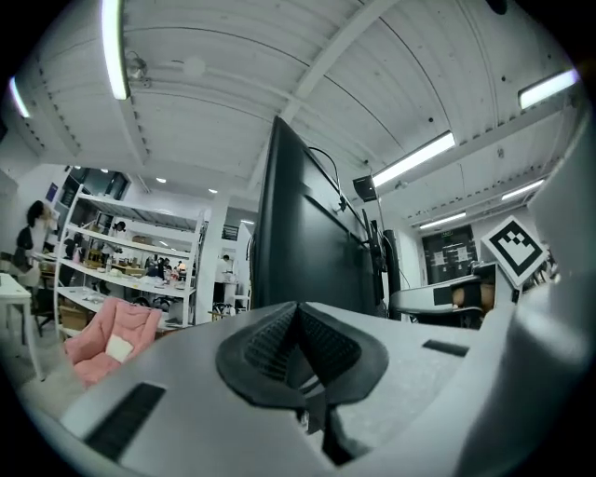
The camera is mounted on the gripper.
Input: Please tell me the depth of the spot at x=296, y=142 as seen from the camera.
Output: 312 mm
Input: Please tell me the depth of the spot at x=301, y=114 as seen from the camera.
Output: 1228 mm
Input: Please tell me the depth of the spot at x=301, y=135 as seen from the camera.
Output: 1496 mm
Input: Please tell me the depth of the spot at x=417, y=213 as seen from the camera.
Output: 3145 mm
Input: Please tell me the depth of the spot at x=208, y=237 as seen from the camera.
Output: 1791 mm
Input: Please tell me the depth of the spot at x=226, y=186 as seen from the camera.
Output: 2139 mm
